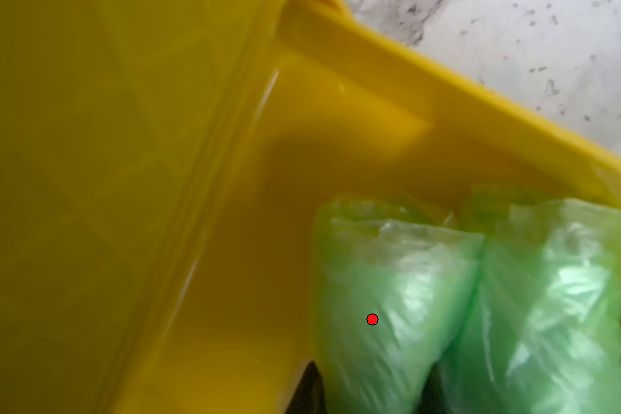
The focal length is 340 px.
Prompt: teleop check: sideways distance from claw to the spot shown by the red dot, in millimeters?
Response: Right: 3mm

